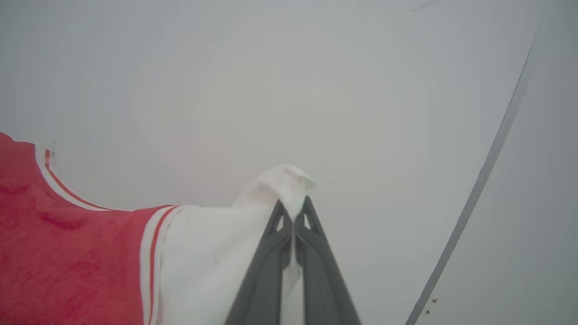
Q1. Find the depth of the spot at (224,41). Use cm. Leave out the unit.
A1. 35.3

